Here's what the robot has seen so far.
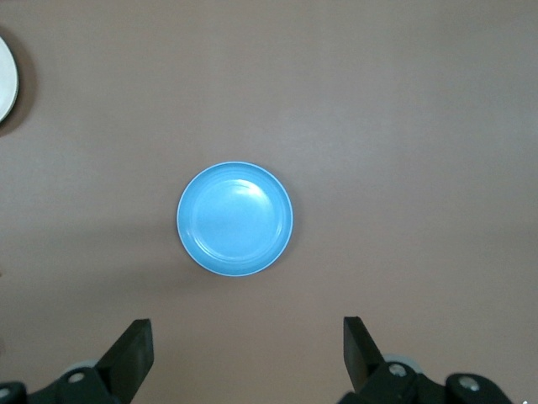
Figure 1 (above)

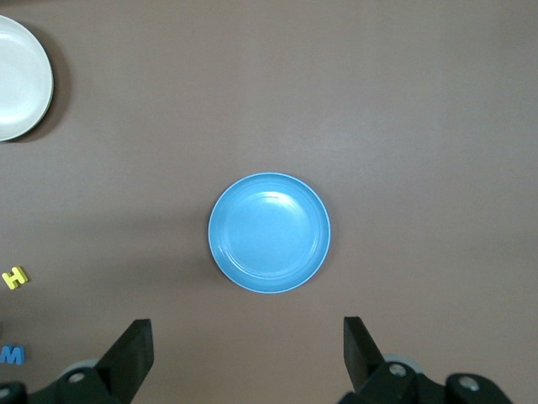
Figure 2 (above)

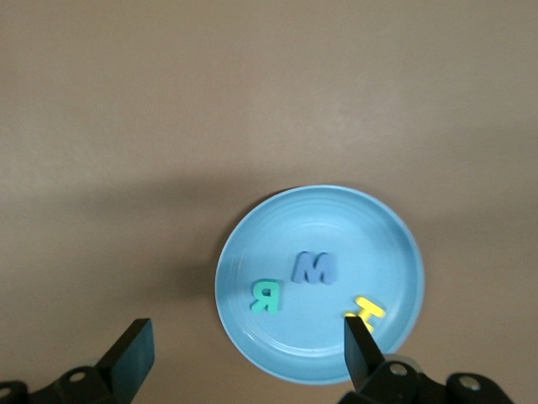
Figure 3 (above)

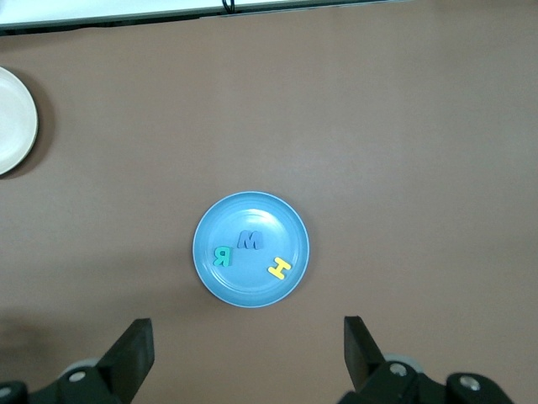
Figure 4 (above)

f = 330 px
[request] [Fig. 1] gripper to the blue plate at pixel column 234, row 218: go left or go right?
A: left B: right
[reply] A
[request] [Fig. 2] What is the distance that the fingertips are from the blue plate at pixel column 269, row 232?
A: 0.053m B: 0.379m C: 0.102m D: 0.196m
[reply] B
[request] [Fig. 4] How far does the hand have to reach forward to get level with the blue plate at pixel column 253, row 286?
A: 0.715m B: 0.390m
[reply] B
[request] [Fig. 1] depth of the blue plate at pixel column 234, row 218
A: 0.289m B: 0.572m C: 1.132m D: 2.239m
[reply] B
